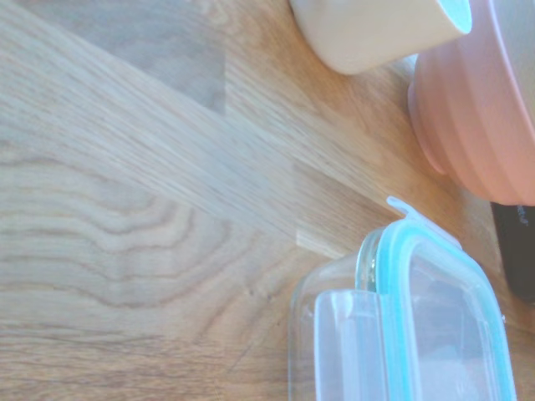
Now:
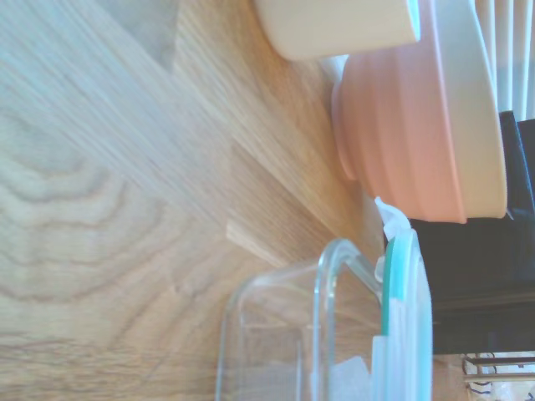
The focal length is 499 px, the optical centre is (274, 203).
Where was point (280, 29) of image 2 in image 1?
[329, 51]
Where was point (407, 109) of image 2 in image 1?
[477, 94]
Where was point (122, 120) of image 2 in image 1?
[183, 161]
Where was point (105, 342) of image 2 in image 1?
[190, 338]
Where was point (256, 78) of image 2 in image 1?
[312, 100]
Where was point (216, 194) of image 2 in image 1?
[282, 208]
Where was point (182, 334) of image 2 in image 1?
[261, 330]
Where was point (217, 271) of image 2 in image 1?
[291, 275]
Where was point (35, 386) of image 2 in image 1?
[135, 372]
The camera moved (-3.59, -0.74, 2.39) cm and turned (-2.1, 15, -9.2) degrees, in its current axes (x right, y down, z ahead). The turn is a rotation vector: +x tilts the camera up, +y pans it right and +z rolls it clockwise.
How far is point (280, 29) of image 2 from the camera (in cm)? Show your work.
Match in image 1: (329, 51)
Lens distortion: small
With the camera's turn undone = (329, 51) rotated by (2.1, -15, 9.2) degrees = (224, 31)
Parallax in x = 224 - 280 = -56 px
Pixels from centre = 224 - 274 = -50 px
Depth = (focal length * move right - pixels from centre * move ahead) / parallax = (499 * (-3.59) - (-50) * 2.39) / (-56) = (-1791.41 - (-119.5)) / (-56) = -1671.91 / (-56) = 29.9 cm
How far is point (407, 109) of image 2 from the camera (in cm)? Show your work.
Match in image 1: (477, 94)
Lens distortion: small
With the camera's turn undone = (477, 94) rotated by (2.1, -15, 9.2) degrees = (353, 105)
Parallax in x = 353 - 407 = -54 px
Pixels from centre = 353 - 274 = 79 px
Depth = (focal length * move right - pixels from centre * move ahead) / parallax = (499 * (-3.59) - 79 * 2.39) / (-54) = (-1791.41 - 188.81) / (-54) = -1980.22 / (-54) = 36.7 cm
